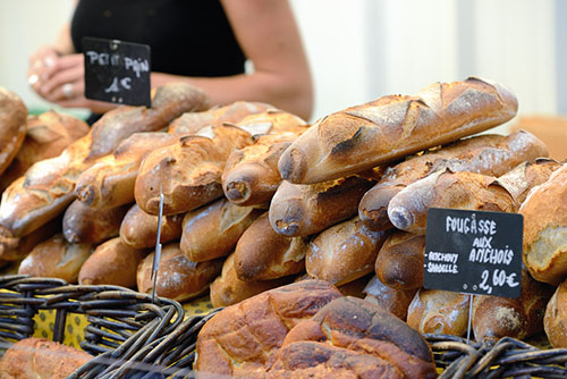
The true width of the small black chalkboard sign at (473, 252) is 9.1cm.
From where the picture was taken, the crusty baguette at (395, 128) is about 115.4cm away.
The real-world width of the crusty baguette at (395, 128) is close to 6.7cm.
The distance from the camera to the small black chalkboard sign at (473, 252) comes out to 100.2cm.
